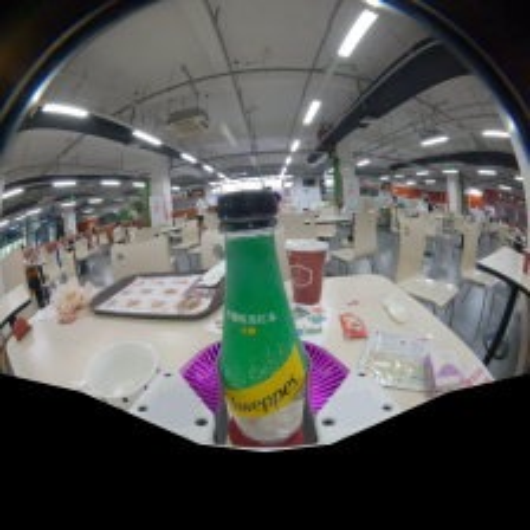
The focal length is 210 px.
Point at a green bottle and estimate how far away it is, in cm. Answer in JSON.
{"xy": [261, 360], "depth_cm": 8.7}
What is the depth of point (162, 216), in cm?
657.6
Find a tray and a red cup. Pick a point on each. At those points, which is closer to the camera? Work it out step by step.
Tray: pixel (100, 299), depth ≈ 45.6 cm
Red cup: pixel (306, 256), depth ≈ 39.5 cm
Depths: 39.5 < 45.6
Answer: red cup
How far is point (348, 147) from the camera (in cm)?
580.1
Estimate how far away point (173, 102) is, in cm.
311.3
